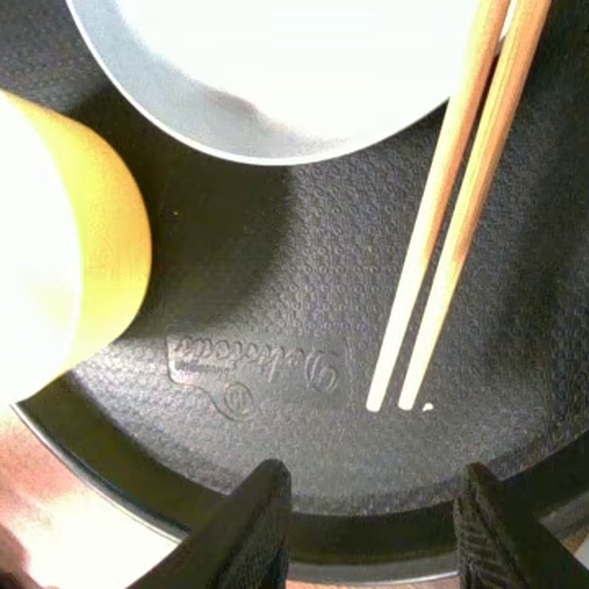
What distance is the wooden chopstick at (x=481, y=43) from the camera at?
about 14.4 cm
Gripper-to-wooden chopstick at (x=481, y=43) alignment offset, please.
3.0 cm to the right, 7.3 cm up
